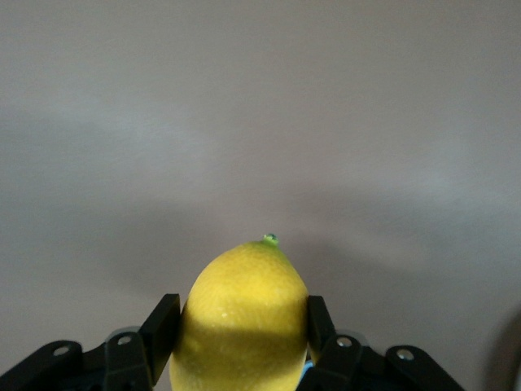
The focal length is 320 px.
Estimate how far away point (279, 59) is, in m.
0.27
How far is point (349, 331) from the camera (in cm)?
28.7
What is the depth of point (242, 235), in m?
0.28
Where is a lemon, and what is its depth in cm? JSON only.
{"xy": [242, 334], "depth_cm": 12.2}
